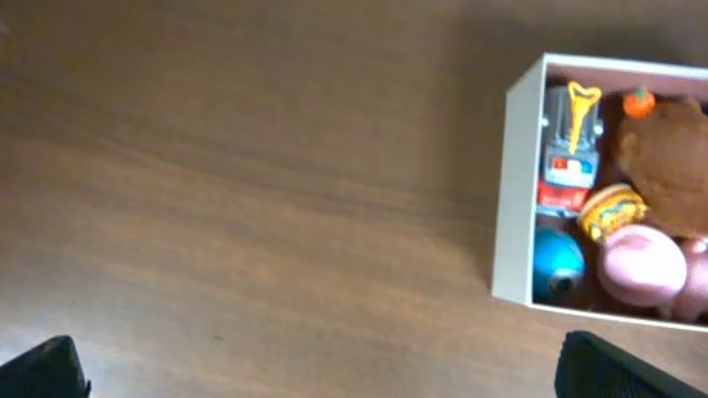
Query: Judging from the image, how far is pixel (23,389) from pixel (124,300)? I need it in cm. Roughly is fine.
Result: 41 centimetres
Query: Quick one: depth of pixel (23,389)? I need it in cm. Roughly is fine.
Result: 7 centimetres
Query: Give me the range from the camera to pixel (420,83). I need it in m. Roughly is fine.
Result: 0.48 metres
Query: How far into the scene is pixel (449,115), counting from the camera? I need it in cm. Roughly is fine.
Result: 47 centimetres
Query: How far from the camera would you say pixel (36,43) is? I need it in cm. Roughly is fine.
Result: 47 centimetres
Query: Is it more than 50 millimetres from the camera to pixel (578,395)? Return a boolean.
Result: True
